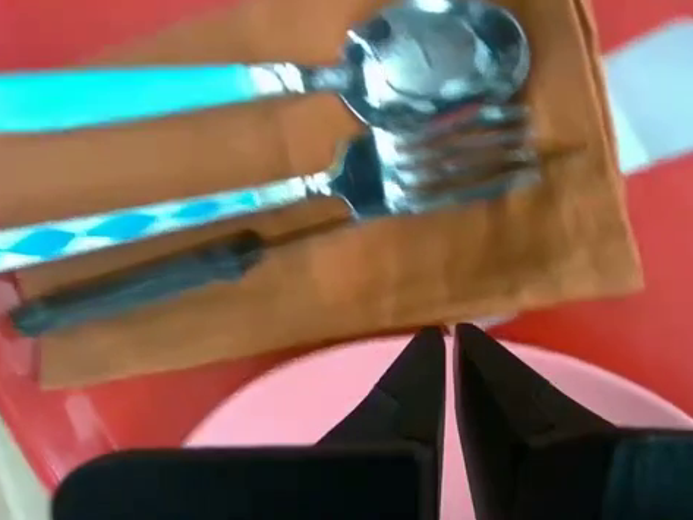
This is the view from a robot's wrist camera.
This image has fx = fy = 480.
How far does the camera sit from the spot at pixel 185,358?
about 189 mm
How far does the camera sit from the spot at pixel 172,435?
about 205 mm
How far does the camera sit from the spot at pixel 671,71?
about 131 mm
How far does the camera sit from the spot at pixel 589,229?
about 133 mm
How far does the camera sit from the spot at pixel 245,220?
about 173 mm
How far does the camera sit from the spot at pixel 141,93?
about 169 mm
